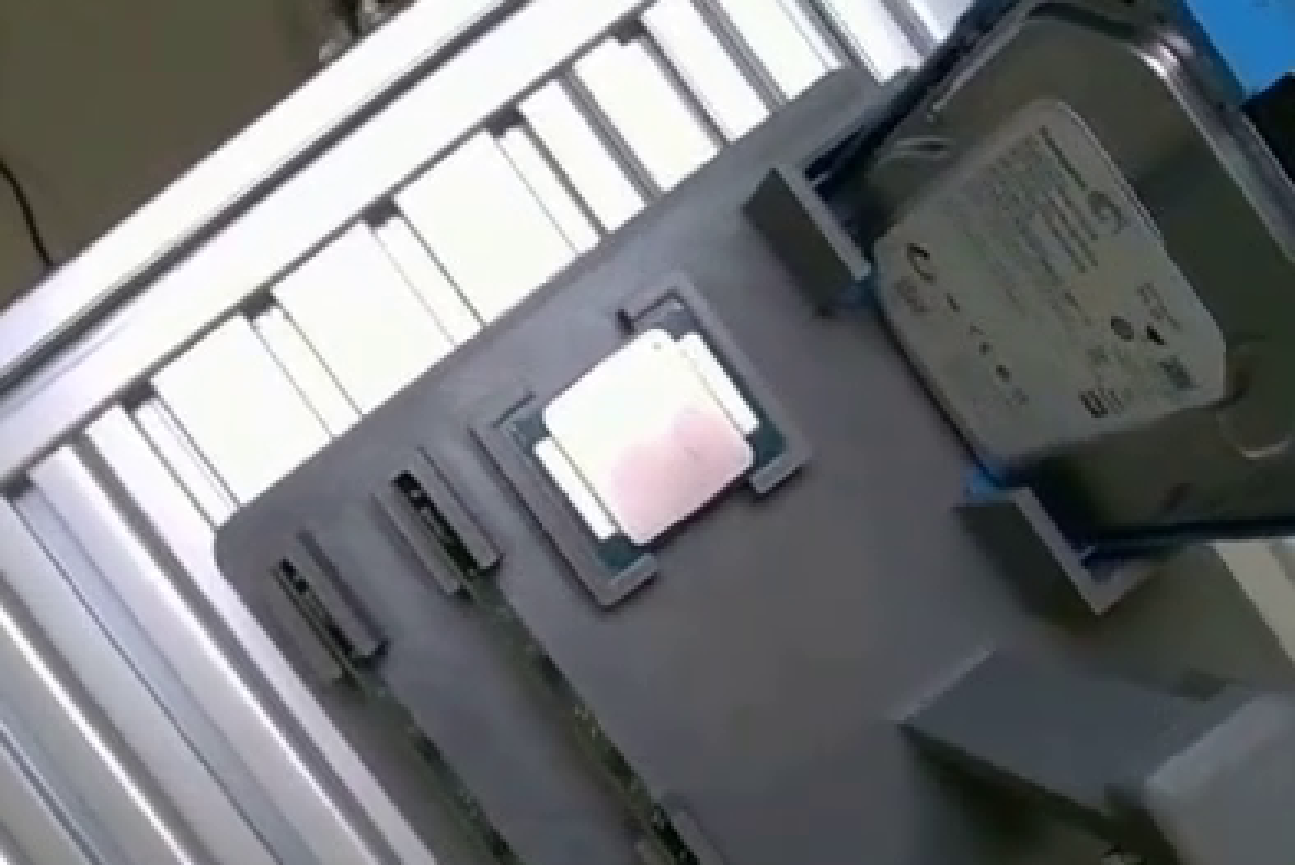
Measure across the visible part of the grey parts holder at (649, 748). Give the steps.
Physical size ≈ 16.7 cm
Edges: (447, 856), (970, 469)
Size in the image = √((970 − 447)² + (856 − 469)²) = 651 px
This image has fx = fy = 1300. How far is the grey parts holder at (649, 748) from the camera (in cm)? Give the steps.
Depth = focal length × physical size ÷ size in the image = 1300 × 16.7 ÷ 651 = 33.3 cm
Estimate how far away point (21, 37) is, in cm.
119.0
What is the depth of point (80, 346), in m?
0.344
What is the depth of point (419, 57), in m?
0.335
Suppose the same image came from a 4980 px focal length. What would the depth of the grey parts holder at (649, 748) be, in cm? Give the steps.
Depth = focal length × physical size ÷ size in the image = 4980 × 16.7 ÷ 651 = 127.8 cm
